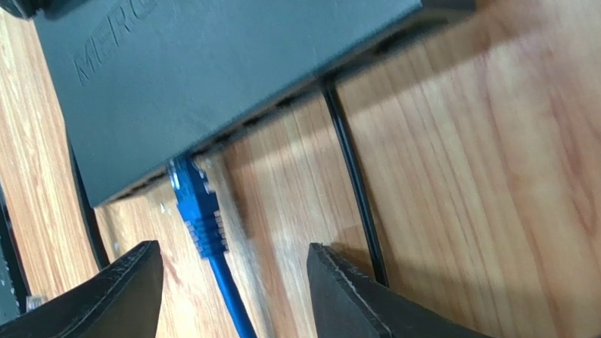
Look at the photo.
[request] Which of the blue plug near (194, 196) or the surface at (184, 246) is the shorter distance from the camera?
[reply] the blue plug near (194, 196)
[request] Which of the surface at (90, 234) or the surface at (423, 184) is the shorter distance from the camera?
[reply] the surface at (423, 184)
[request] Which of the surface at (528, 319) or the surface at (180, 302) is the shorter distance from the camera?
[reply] the surface at (528, 319)
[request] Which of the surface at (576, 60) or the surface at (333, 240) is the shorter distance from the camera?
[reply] the surface at (576, 60)
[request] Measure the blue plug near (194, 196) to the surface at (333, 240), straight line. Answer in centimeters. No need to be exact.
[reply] 5 centimetres
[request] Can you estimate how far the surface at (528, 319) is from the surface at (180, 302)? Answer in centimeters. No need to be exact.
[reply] 14 centimetres
